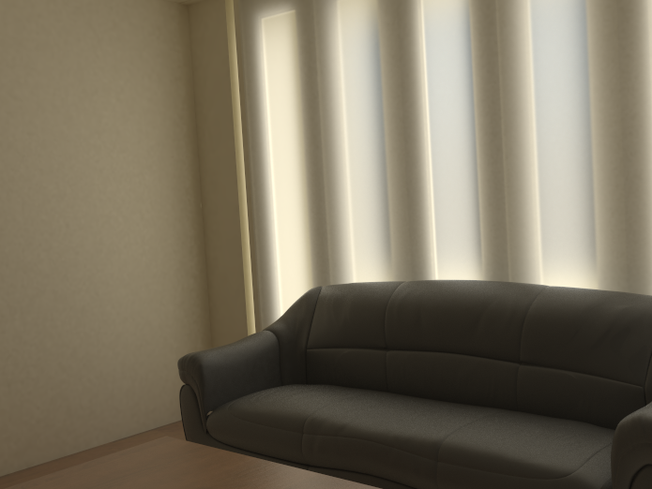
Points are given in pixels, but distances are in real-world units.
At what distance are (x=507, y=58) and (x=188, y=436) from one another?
230cm

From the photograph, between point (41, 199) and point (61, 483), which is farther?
point (41, 199)

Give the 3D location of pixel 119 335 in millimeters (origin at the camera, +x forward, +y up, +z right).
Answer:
(4831, -535, -1207)

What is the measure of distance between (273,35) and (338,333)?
1800 millimetres

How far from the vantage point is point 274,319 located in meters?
4.94

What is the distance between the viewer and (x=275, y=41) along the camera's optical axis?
473 centimetres

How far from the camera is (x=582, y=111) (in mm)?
3601

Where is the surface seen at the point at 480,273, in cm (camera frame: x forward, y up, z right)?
(400, -14, 74)

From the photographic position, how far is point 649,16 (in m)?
3.38

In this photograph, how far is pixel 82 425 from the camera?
464 centimetres

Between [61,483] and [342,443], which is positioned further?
[342,443]

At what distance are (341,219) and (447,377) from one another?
48.3 inches

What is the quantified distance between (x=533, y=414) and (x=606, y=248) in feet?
2.65

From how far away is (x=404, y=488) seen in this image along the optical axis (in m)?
3.11

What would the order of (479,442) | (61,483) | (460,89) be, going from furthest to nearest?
(460,89), (479,442), (61,483)

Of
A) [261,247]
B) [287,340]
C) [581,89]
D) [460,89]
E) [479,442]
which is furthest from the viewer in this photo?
[261,247]

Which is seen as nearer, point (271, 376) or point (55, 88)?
point (271, 376)

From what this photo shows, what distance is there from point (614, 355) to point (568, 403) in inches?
10.5

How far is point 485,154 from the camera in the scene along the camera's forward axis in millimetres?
3923

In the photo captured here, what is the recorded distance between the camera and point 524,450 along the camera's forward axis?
9.37ft

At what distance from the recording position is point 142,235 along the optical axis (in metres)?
4.95

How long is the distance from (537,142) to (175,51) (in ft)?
8.08

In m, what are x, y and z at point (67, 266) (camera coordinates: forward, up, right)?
(4.57, -0.12, -1.44)
